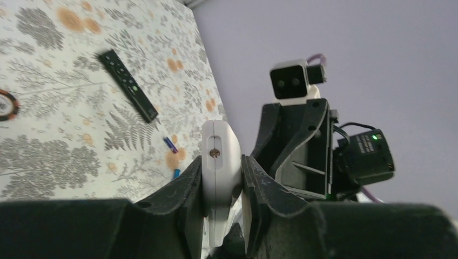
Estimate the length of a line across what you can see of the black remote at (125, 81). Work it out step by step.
Real span ≈ 14.6 cm
Edges: (105, 53), (152, 119)
Apparent span = √((152 - 105)² + (119 - 53)²) = 81 px
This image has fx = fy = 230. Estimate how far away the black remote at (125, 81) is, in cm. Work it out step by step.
Depth = focal length · real span / apparent span = 230 · 14.6 / 81 = 41.5 cm
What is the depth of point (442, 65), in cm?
62.4
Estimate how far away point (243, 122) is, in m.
0.86
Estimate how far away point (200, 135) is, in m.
0.65
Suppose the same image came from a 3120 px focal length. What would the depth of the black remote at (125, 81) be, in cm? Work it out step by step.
Depth = focal length · real span / apparent span = 3120 · 14.6 / 81 = 562.4 cm
